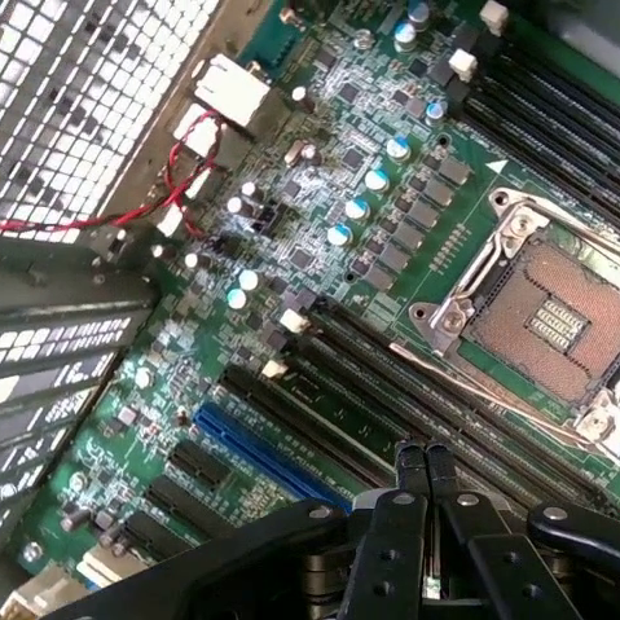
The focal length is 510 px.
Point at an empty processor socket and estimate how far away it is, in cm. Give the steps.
Location: (562, 316)
Endpoints: (497, 281), (619, 365)
Apparent size = sqrt((619 - 497)^2 + (365 - 281)^2) = 148 px
Actual size ≈ 5.8 cm
Distance from the camera = focal length * actual size / apparent size = 510 * 5.8 / 148 = 20.0 cm
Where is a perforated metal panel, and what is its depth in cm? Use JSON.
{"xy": [88, 92], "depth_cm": 14.6}
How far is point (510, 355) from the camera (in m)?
0.20
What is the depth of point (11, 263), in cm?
15.9
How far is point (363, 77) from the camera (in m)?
0.21
